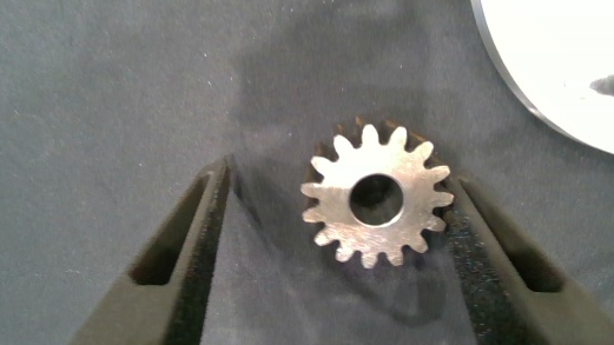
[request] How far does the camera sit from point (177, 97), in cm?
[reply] 12.6 cm, roughly.
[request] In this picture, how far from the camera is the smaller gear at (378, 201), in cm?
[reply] Approximately 12.4 cm.
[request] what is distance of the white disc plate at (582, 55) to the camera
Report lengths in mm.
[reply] Maybe 114 mm.
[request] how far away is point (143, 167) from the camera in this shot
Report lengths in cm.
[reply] I'd estimate 13.2 cm.
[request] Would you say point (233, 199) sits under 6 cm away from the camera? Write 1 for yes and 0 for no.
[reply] 0
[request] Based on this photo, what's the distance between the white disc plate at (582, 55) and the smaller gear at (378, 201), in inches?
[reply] Straight line: 2.9 in.
